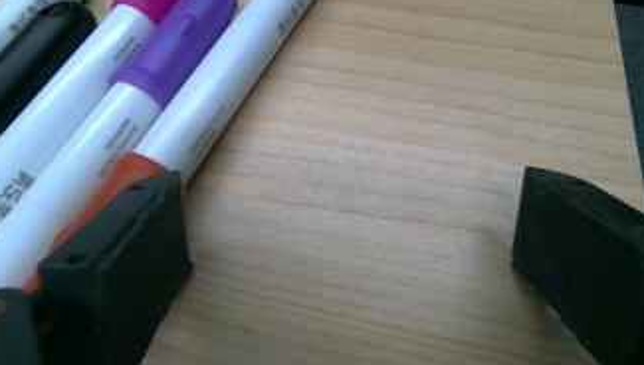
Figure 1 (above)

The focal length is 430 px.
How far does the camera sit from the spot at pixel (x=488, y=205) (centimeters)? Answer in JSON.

{"estimate_cm": 11.1}

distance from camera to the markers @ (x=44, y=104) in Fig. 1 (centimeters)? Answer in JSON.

{"estimate_cm": 10.0}

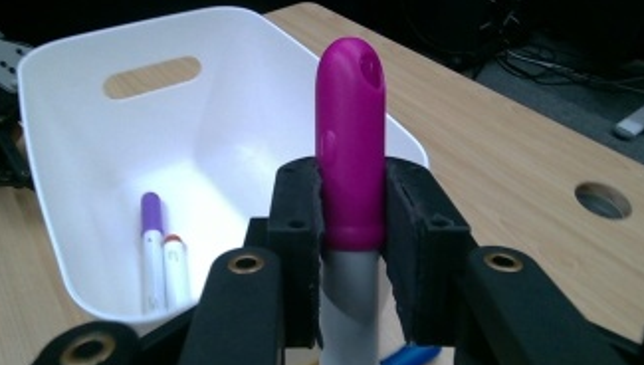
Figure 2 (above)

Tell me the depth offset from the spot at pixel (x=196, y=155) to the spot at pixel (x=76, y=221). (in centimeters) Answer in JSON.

{"estimate_cm": -16.7}

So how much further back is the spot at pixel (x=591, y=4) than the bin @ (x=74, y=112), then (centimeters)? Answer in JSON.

{"estimate_cm": 134.1}

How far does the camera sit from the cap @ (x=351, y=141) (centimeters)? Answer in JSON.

{"estimate_cm": 9.3}

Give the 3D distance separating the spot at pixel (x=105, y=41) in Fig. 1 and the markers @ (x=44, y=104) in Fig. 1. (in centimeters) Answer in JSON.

{"estimate_cm": 2.3}

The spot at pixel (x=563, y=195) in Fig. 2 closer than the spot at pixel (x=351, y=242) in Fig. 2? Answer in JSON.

{"estimate": false}

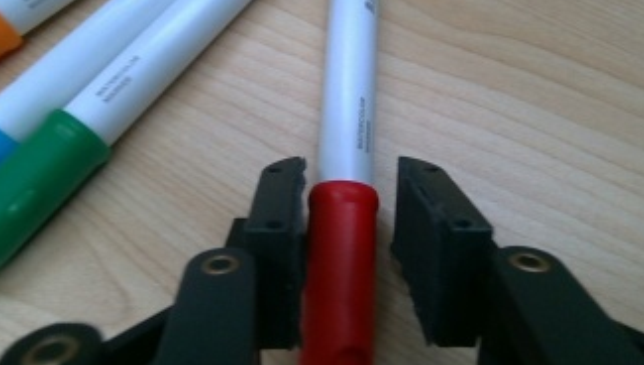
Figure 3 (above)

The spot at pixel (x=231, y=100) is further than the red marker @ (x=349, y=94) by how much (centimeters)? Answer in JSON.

{"estimate_cm": 2.8}

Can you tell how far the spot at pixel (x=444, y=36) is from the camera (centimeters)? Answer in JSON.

{"estimate_cm": 13.9}

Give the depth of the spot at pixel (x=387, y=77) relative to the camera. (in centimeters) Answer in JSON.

{"estimate_cm": 13.2}

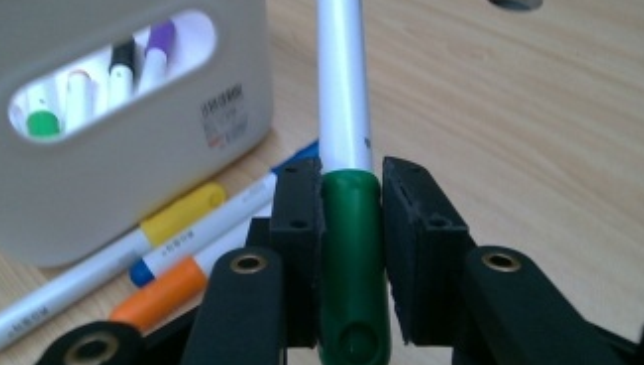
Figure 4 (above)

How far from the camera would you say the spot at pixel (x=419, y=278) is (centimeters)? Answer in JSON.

{"estimate_cm": 7.5}

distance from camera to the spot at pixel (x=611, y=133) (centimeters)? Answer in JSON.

{"estimate_cm": 27.6}

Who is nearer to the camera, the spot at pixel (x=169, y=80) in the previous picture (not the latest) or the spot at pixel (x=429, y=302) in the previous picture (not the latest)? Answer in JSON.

{"estimate": "spot at pixel (x=429, y=302) in the previous picture (not the latest)"}

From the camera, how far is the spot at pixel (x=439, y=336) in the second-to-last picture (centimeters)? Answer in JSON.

{"estimate_cm": 7.4}

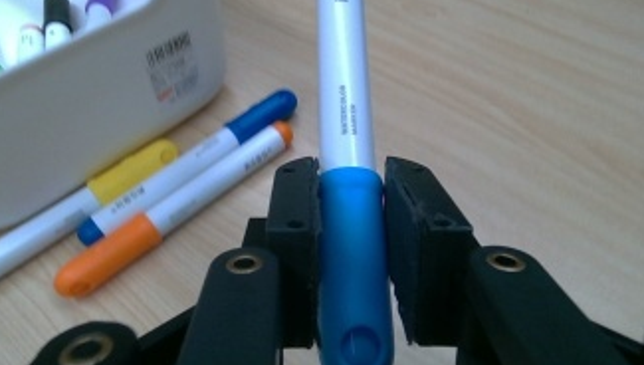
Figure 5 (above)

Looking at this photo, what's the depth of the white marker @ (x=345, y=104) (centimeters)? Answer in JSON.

{"estimate_cm": 11.6}

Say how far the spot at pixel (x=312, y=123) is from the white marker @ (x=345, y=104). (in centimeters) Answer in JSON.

{"estimate_cm": 14.2}

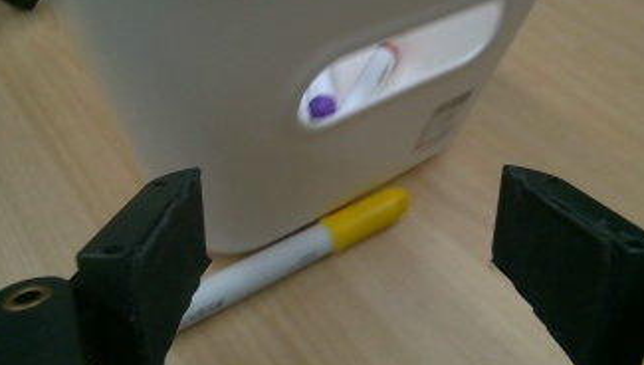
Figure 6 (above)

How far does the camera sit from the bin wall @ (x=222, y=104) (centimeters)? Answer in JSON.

{"estimate_cm": 10.7}

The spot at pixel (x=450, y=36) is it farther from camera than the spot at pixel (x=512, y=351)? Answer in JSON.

{"estimate": true}

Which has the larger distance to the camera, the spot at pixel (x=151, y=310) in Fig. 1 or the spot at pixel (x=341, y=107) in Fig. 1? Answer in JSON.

{"estimate": "spot at pixel (x=341, y=107) in Fig. 1"}

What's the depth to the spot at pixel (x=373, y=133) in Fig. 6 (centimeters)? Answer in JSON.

{"estimate_cm": 16.3}

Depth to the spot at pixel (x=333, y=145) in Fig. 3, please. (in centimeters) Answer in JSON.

{"estimate_cm": 9.5}

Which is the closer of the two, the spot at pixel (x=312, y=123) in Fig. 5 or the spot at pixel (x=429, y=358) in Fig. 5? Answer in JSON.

{"estimate": "spot at pixel (x=429, y=358) in Fig. 5"}

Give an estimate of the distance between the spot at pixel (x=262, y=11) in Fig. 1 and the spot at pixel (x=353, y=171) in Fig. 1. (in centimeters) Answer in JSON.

{"estimate_cm": 5.1}

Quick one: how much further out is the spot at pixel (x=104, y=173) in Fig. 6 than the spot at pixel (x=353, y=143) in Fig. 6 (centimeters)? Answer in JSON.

{"estimate_cm": 6.0}

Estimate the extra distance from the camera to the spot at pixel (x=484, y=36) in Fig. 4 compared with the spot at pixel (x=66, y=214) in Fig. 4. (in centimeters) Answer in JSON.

{"estimate_cm": 14.7}

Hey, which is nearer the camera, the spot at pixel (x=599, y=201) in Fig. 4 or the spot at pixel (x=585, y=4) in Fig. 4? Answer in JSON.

{"estimate": "spot at pixel (x=599, y=201) in Fig. 4"}

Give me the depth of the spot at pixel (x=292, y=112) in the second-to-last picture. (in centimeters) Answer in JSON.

{"estimate_cm": 25.2}

